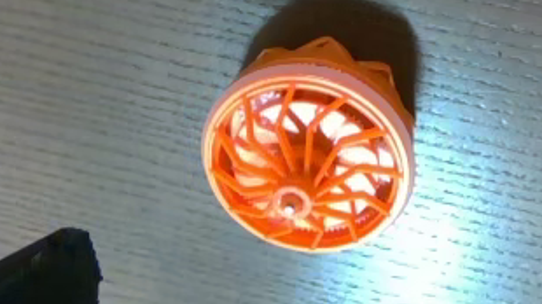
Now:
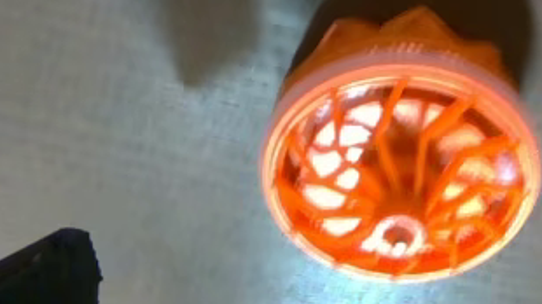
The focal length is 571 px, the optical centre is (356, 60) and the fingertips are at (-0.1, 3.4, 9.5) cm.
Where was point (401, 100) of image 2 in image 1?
[296, 100]
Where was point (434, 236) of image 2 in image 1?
[326, 206]
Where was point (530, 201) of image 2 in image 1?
[405, 181]
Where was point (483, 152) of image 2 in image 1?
[362, 141]
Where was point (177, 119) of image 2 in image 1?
[155, 131]
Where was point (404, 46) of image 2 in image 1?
[303, 61]
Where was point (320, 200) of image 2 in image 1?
[246, 181]
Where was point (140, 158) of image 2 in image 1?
[130, 161]
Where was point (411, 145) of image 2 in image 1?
[303, 135]
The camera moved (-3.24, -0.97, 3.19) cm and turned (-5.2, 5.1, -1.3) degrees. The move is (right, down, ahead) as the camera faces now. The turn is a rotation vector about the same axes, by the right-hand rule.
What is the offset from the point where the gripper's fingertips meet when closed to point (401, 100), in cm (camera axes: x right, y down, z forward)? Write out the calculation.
Match in image 1: (296, 100)
Lens distortion: small
Without the rotation = (296, 100) rotated by (5.2, -5.1, 1.3) degrees = (244, 46)
Disparity in x = 244 - 401 = -157 px
Pixels from centre = 244 - 356 = -112 px
Depth = (focal length · move right - pixels from centre · move ahead) / disparity = (571 · (-3.24) - (-112) · 3.19) / (-157) = (-1850.04 - (-357.28)) / (-157) = -1492.76 / (-157) = 9.5 cm
Right of the camera = (x - centre x) · depth / focal length = (401 - 356) · 9.5 / 571 = 0.7 cm
Down from the camera = (y - centre y) · depth / focal length = (100 - 60) · 9.5 / 571 = 0.7 cm
From the fingertips = (right, down, depth) - fingertips = (0.7, 0.7, 9.5) - (-0.1, 3.4, 9.5) = (0.8, -2.7, 0.0) cm
Would closing now pinch that exact spot? no
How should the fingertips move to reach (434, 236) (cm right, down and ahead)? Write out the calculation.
Match in image 1: (326, 206)
Lens distortion: small
Without the rotation = (326, 206) rotated by (5.2, -5.1, 1.3) degrees = (273, 152)
Disparity in x = 273 - 434 = -161 px
Pixels from centre = 273 - 356 = -83 px
Depth = (focal length · move right - pixels from centre · move ahead) / disparity = (571 · (-3.24) - (-83) · 3.19) / (-161) = (-1850.04 - (-264.77)) / (-161) = -1585.27 / (-161) = 9.8 cm
Right of the camera = (x - centre x) · depth / focal length = (434 - 356) · 9.8 / 571 = 1.3 cm
Down from the camera = (y - centre y) · depth / focal length = (236 - 60) · 9.8 / 571 = 3.0 cm
From the fingertips = (right, down, depth) - fingertips = (1.3, 3.0, 9.8) - (-0.1, 3.4, 9.5) = (1.4, -0.4, 0.3) cm
Would closing now pinch that exact spot? yes
